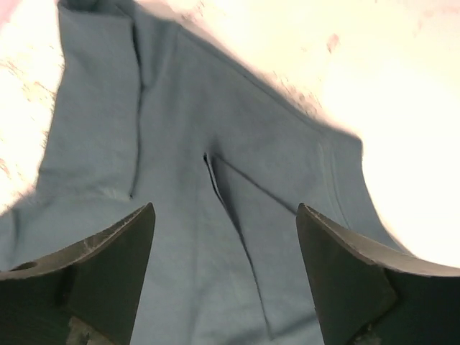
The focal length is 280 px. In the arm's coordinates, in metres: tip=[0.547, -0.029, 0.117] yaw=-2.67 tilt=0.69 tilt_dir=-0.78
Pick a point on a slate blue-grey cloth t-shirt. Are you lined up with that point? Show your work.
Slate blue-grey cloth t-shirt: pixel (162, 122)
Spot straight below the gripper: (254, 173)
Offset right in the image ≈ -0.082 m
Offset up in the image ≈ 0.043 m
Image right, in the arm's axes = (cos(yaw), sin(yaw)) = (cos(-2.67), sin(-2.67)) = (-0.891, -0.454)
Image up, in the arm's axes = (-sin(yaw), cos(yaw)) = (0.454, -0.891)
Move = offset right · image right + offset up · image up = -0.082 · (-0.891, -0.454) + 0.043 · (0.454, -0.891) = (0.093, -0.001) m
Goal = tip + move = (0.547, -0.029) + (0.093, -0.001) = (0.640, -0.030) m
Length of the move = √(0.093² + (-0.001)²) = 0.093 m
Lined up (within 0.02 m)? 0.093 ≥ 0.02, so no
